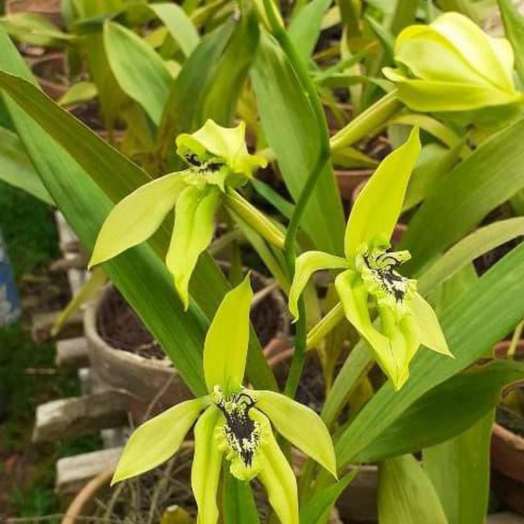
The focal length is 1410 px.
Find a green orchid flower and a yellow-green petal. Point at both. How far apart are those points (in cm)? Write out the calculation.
Green orchid flower: at (379, 272), depth ≈ 54.6 cm
Yellow-green petal: at (382, 197), depth ≈ 55.8 cm
Offset in the image plane ≈ 3.0 cm
Depth offset = 55.8 − 54.6 = 1.2 cm
Total distance = √(offset in the image plane² + depth offset²) = √(3.0² + 1.2²) = 3.2 cm
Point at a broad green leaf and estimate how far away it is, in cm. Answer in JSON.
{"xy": [296, 144], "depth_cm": 73.3}
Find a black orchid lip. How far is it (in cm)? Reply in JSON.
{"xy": [240, 426], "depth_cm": 54.9}
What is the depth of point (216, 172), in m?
0.556
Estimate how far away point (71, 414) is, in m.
0.958
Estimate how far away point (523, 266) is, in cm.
62.0
